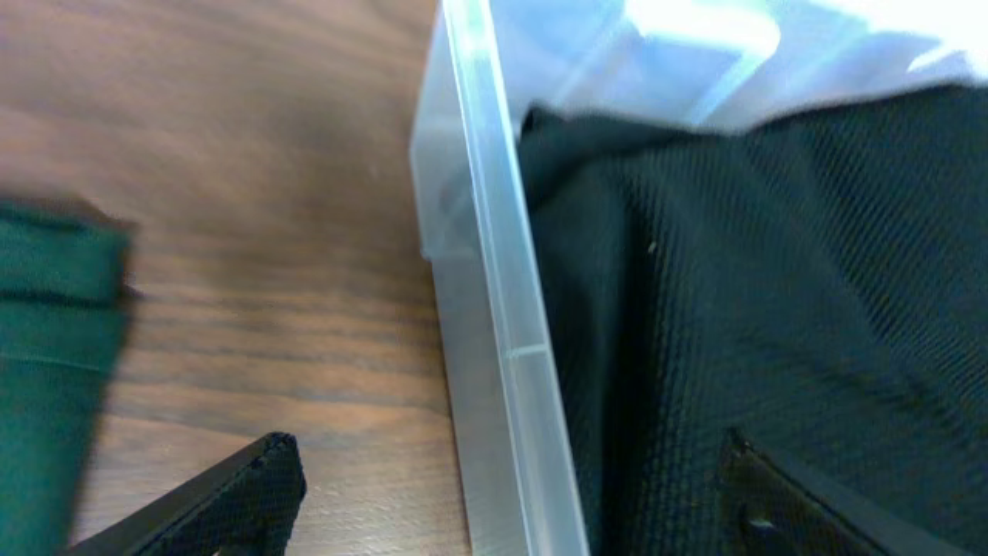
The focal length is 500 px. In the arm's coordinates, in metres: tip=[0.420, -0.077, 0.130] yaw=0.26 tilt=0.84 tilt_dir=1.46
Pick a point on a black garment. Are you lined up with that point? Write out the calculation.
Black garment: pixel (741, 278)
Where the gripper would land, going straight down: (373, 446)
Offset right in the image ≈ 0.100 m
Offset up in the image ≈ 0.056 m
Image right, in the arm's axes = (cos(yaw), sin(yaw)) = (cos(0.26), sin(0.26)) = (0.966, 0.257)
Image up, in the arm's axes = (-sin(yaw), cos(yaw)) = (-0.257, 0.966)
Move = offset right · image right + offset up · image up = 0.100 · (0.966, 0.257) + 0.056 · (-0.257, 0.966) = (0.082, 0.080) m
Goal = tip + move = (0.420, -0.077) + (0.082, 0.080) = (0.502, 0.003) m
Length of the move = √(0.082² + 0.080²) = 0.115 m
Lined up (within 0.02 m)? 0.115 ≥ 0.02, so no
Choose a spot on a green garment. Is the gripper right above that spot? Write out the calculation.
Green garment: pixel (56, 323)
Where the gripper would land, going straight down: (373, 446)
Offset right in the image ≈ -0.108 m
Offset up in the image ≈ 0.036 m
Image right, in the arm's axes = (cos(yaw), sin(yaw)) = (cos(0.26), sin(0.26)) = (0.966, 0.257)
Image up, in the arm's axes = (-sin(yaw), cos(yaw)) = (-0.257, 0.966)
Move = offset right · image right + offset up · image up = -0.108 · (0.966, 0.257) + 0.036 · (-0.257, 0.966) = (-0.114, 0.007) m
Goal = tip + move = (0.420, -0.077) + (-0.114, 0.007) = (0.306, -0.070) m
Length of the move = √((-0.114)² + 0.007²) = 0.114 m
Lined up (within 0.02 m)? 0.114 ≥ 0.02, so no
